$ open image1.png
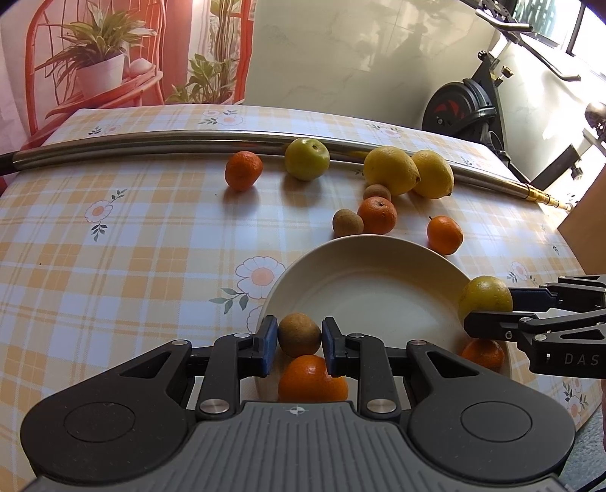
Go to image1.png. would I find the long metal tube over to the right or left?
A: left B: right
A
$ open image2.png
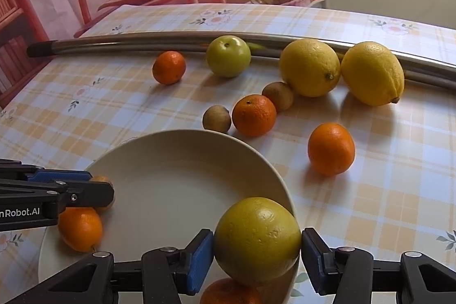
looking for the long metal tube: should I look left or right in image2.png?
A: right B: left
A
